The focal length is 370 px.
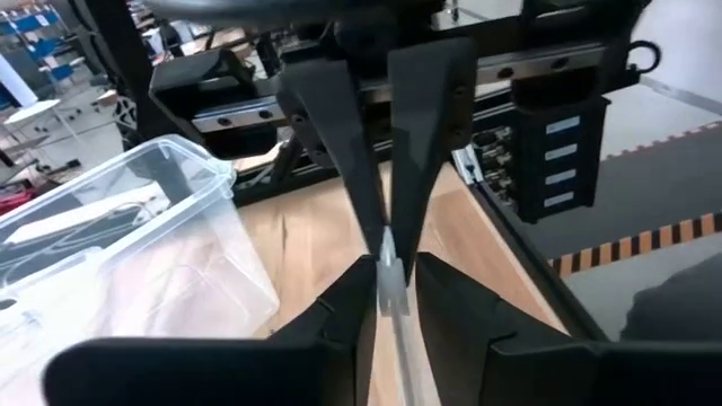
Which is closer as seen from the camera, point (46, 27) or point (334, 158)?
point (334, 158)

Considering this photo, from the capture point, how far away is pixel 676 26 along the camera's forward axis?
6.600ft

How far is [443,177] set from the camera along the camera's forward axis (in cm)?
44.6

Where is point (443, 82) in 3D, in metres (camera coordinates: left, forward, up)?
(-0.027, 0.124, 0.042)

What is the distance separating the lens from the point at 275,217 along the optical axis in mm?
477

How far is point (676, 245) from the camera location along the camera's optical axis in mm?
1162

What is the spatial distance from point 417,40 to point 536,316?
0.23m

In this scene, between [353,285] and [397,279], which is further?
[397,279]

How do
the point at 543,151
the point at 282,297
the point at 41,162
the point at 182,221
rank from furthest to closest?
the point at 41,162, the point at 543,151, the point at 282,297, the point at 182,221

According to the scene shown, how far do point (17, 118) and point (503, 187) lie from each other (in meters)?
4.01

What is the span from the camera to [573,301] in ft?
0.90

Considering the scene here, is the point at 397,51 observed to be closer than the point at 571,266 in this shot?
Yes

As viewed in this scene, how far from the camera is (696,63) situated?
1885 millimetres

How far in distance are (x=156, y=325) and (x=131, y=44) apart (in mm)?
307

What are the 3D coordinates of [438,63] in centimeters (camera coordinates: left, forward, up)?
(-2.5, 12.3, 4.8)

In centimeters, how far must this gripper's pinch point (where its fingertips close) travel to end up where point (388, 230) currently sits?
1.5

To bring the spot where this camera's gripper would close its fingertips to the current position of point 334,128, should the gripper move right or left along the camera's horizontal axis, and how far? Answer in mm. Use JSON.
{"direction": "left", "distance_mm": 21}

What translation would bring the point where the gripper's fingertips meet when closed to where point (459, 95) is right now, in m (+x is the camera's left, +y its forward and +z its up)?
(-0.025, 0.024, 0.060)

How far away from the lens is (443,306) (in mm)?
80

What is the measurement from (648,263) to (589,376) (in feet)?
4.65

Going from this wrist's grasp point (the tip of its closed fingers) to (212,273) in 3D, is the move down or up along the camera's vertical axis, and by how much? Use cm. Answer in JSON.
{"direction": "down", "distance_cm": 3.5}

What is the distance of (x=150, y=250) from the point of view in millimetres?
247

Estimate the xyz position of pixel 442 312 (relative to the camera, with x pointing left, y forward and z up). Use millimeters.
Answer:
(-18, 81, -24)

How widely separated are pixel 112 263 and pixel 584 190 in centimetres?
61.0

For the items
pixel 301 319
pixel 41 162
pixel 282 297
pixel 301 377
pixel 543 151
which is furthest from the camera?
pixel 41 162

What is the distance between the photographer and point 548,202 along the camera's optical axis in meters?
0.58

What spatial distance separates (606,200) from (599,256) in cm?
28.8
